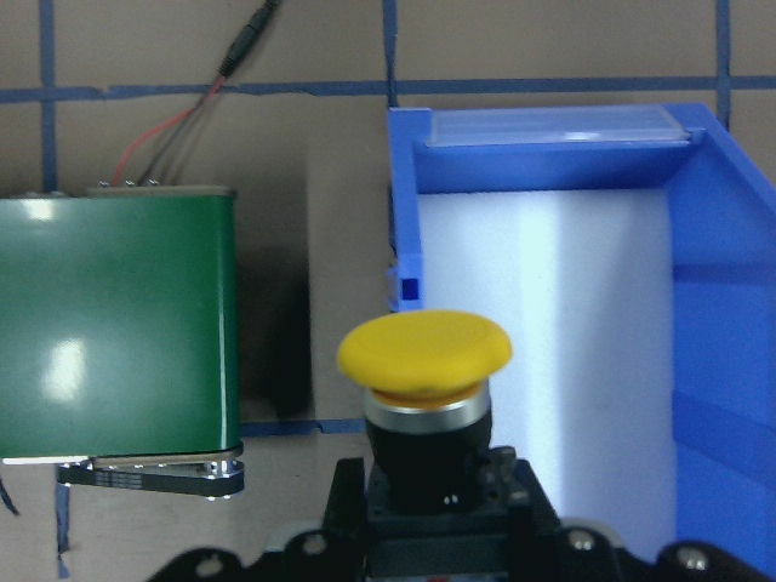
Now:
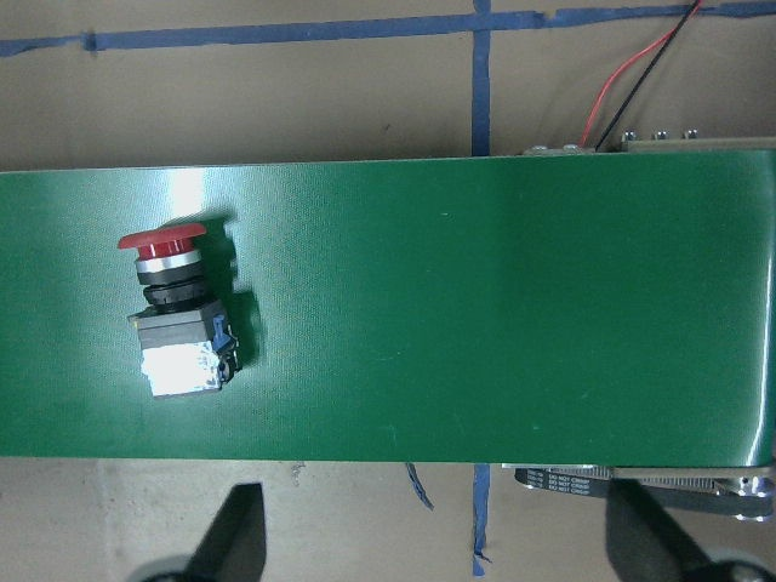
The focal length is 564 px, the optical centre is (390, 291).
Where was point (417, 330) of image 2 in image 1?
out of view
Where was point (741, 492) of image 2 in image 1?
[210, 476]
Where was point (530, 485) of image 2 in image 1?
[68, 484]
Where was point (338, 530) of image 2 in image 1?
out of view
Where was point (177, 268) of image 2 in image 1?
out of view
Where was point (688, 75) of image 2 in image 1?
[218, 138]
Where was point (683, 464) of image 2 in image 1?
[157, 452]
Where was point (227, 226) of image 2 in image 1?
out of view
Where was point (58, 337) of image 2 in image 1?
out of view
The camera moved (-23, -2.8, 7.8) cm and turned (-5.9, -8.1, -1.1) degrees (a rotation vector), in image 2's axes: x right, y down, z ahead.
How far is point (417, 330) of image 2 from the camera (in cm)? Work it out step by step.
Same point in image 1: out of view, so can't triangulate
Depth: about 27.8 cm
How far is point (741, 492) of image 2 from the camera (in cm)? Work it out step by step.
Same point in image 1: (210, 476)
Lens distortion: small
Corrected for the turn = (210, 476) rotated by (5.9, 8.1, 1.1) degrees = (296, 406)
Parallax in x = 296 - 741 = -445 px
Pixels from centre = 296 - 390 = -94 px
Depth = (focal length * move right - pixels from centre * move ahead) / parallax = (564 * (-23) - (-94) * 7.8) / (-445) = (-12972 - (-733.2)) / (-445) = -12238.8 / (-445) = 27.5 cm
